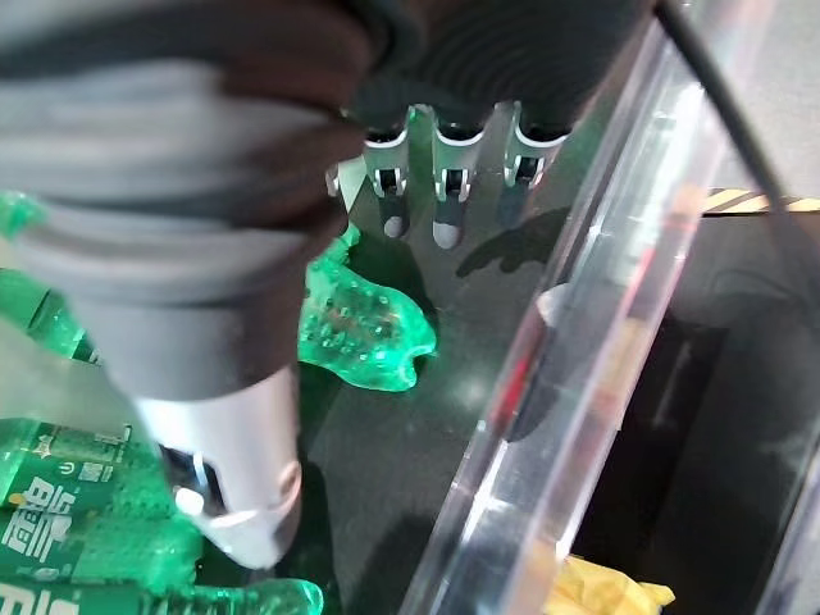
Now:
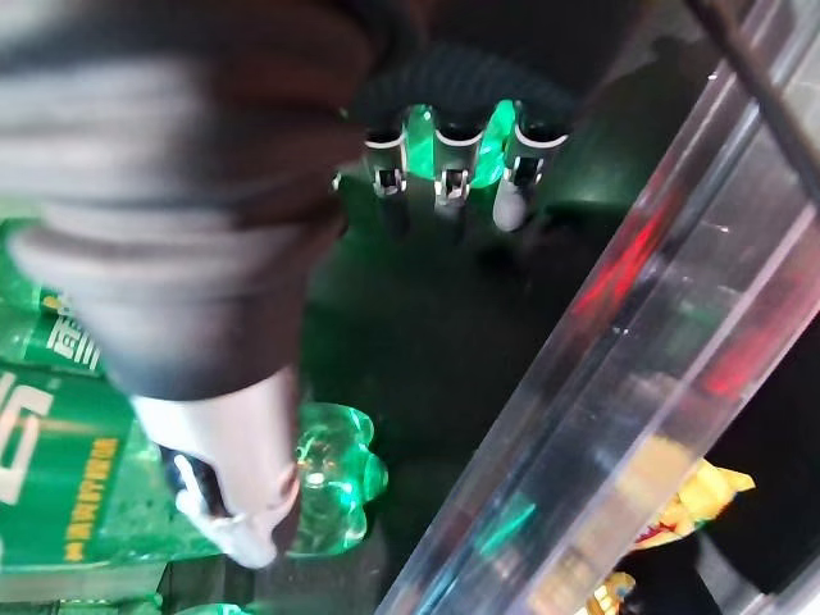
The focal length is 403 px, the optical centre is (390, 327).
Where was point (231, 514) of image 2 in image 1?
on the gripper
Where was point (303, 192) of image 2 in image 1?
on the gripper
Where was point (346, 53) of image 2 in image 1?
on the gripper
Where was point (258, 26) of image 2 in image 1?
on the gripper
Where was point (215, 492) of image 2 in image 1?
on the gripper
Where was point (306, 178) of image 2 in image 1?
on the gripper
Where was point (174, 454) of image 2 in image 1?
on the gripper
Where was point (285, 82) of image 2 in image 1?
on the gripper
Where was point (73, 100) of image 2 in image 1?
on the gripper
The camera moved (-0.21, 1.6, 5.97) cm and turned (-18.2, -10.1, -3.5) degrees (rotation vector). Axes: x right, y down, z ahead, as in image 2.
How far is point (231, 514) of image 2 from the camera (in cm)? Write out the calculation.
Match in image 1: it moves with the camera, so can't triangulate
Estimated depth ~ 7.1 cm
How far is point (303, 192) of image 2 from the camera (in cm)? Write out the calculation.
Match in image 1: it moves with the camera, so can't triangulate
Estimated depth ~ 4.7 cm
